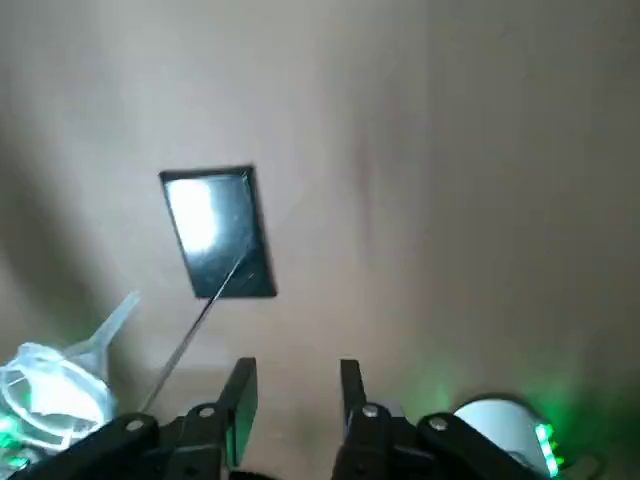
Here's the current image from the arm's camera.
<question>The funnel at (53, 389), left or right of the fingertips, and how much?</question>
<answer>Left: 6.3 inches</answer>
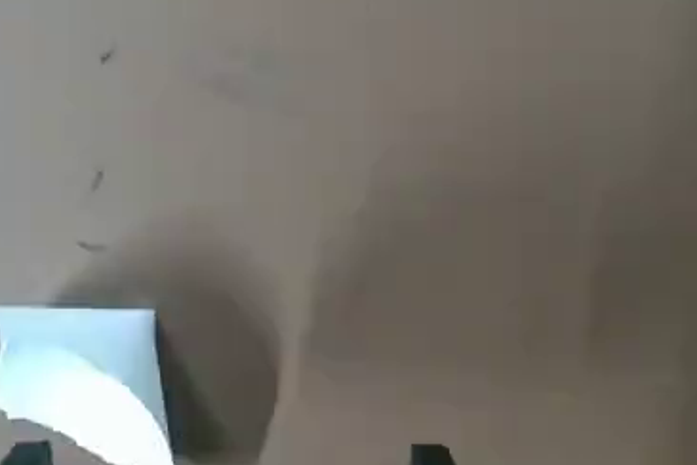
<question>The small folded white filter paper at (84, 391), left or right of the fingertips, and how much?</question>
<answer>Left: 1.7 inches</answer>
